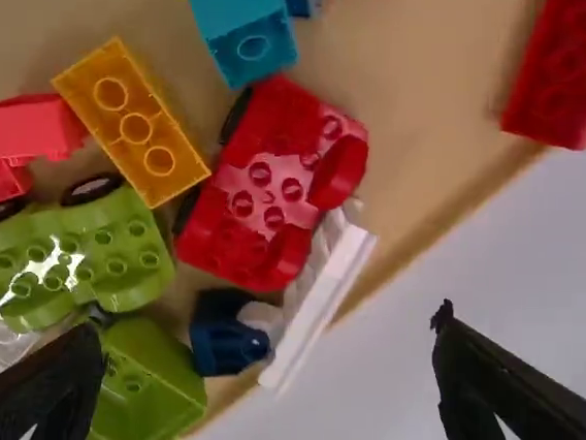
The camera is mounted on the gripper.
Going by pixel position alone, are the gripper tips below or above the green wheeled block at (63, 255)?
Below.

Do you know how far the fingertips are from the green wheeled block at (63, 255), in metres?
0.131 m.

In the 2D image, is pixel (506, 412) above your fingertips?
No.

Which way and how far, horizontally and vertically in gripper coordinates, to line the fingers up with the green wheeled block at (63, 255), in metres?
Left 0.094 m, then down 0.034 m.

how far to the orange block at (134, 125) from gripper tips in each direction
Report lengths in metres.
Left 0.055 m, then up 0.026 m, then forward 0.092 m.

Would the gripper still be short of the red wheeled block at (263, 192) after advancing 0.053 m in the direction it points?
Yes.

